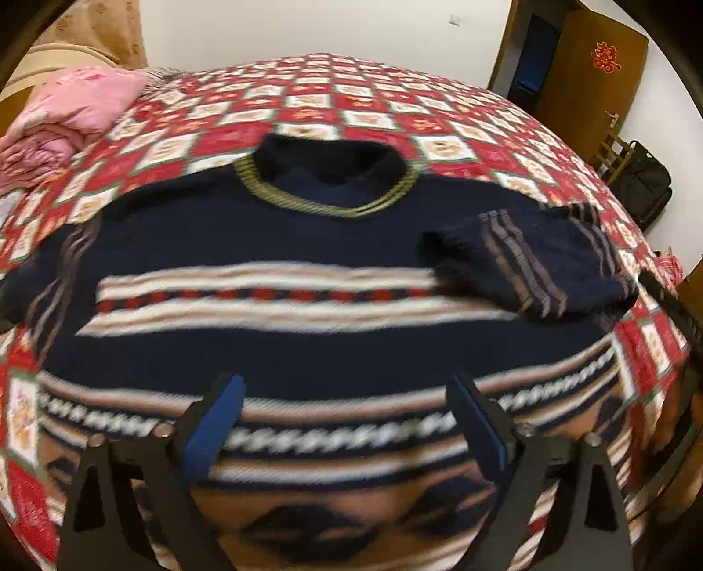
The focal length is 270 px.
The spot at pixel <284, 216> further away than the red checked bed cover at <360, 106>? Reply YES or NO. NO.
In terms of depth, which comes first from the camera: the spot at pixel <326, 111> or the spot at pixel <414, 373>? Reply in plain English. The nearer one is the spot at pixel <414, 373>.
Could you tell me how far apart the red checked bed cover at <360, 106> and the spot at pixel <442, 97> really are (cm)? Reply in plain English. I get 32.3 centimeters.
Compute the depth of the spot at pixel <213, 95> in camera coordinates. (in cm) Reply in plain English. Its depth is about 41.8 centimeters.
What's the z-distance of the spot at pixel <442, 97> from the camera (cm)? Reply in plain English. The depth is 52.4 centimeters.
